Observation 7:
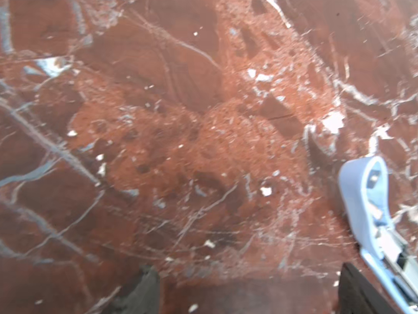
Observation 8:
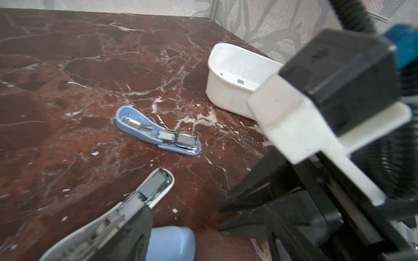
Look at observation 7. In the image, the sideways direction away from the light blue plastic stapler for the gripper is left.
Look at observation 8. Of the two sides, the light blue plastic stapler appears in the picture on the left.
